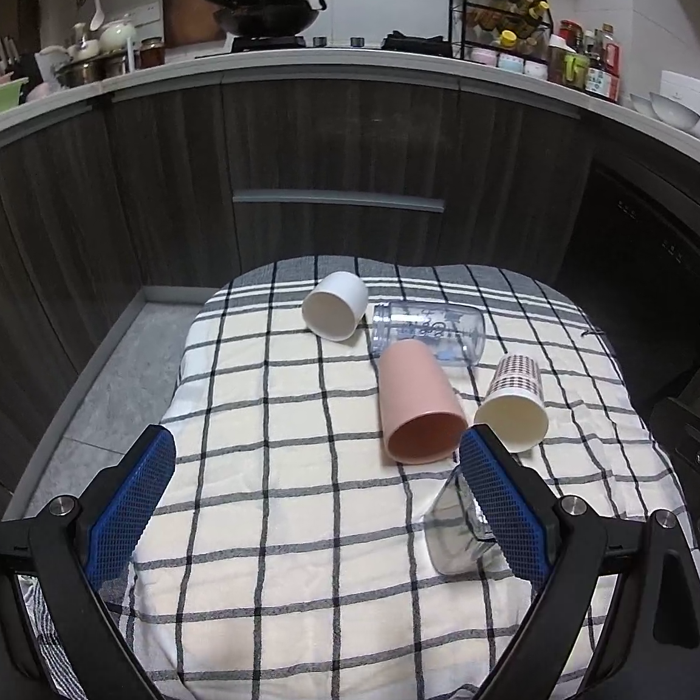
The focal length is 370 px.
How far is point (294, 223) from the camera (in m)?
1.04
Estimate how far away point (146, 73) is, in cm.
75.0
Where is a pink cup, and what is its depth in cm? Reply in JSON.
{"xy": [437, 429], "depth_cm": 32.2}
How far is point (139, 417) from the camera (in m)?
0.94
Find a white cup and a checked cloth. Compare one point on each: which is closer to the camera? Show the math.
White cup: pixel (333, 309), depth ≈ 42.5 cm
Checked cloth: pixel (282, 575), depth ≈ 24.2 cm
Depths: 24.2 < 42.5
Answer: checked cloth
